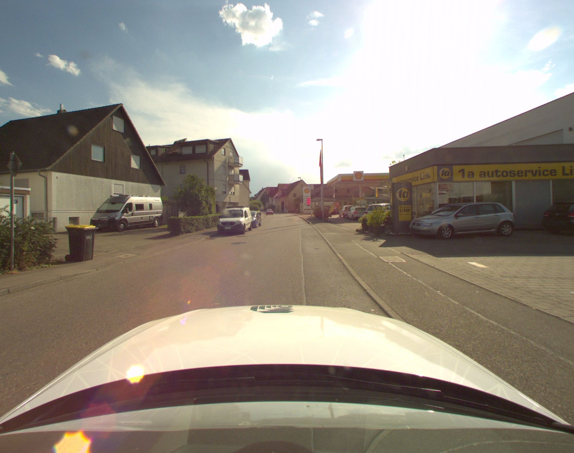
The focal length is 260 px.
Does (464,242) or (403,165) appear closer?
(464,242)

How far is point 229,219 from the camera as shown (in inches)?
655

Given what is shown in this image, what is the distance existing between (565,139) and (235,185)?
116ft

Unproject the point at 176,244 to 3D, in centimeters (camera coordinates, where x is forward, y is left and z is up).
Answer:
(1162, 513, -84)

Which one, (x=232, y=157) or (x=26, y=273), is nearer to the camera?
(x=26, y=273)

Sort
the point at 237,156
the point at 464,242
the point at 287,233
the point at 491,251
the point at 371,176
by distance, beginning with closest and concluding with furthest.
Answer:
the point at 491,251 < the point at 464,242 < the point at 287,233 < the point at 371,176 < the point at 237,156

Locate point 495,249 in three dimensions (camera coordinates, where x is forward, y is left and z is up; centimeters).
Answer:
(896, -663, -71)

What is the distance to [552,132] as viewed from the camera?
15.3m

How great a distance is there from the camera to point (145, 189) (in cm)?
2321

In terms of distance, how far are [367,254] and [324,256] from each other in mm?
1317

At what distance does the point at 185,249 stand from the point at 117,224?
9.67 metres

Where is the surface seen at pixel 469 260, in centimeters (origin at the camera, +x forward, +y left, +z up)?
(733, -476, -87)

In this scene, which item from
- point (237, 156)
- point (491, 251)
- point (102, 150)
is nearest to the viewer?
point (491, 251)

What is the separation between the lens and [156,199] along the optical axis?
20.7 metres

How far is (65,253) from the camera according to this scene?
8638 millimetres

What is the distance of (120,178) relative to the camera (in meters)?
20.4

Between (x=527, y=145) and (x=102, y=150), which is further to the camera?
(x=102, y=150)

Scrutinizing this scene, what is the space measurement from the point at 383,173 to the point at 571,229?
21.2 meters

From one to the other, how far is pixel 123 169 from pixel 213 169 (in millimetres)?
14785

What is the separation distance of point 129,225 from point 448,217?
1902cm

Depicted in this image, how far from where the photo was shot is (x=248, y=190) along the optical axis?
54.4 metres

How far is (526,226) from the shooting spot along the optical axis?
13904 millimetres

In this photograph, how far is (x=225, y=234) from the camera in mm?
17428
